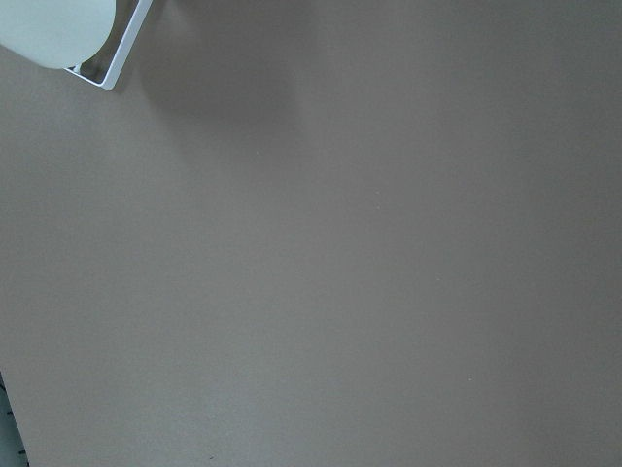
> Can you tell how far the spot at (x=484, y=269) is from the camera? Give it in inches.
13.5
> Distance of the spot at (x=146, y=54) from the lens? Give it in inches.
13.7
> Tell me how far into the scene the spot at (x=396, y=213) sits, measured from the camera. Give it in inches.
13.6
